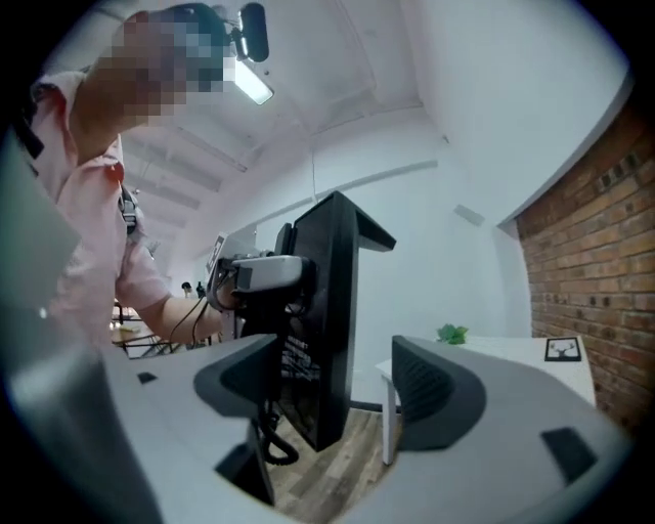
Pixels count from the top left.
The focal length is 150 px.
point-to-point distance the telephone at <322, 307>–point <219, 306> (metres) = 0.15
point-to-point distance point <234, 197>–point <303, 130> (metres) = 1.76
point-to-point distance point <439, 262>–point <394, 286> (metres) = 0.39
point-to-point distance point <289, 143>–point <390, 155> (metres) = 1.65
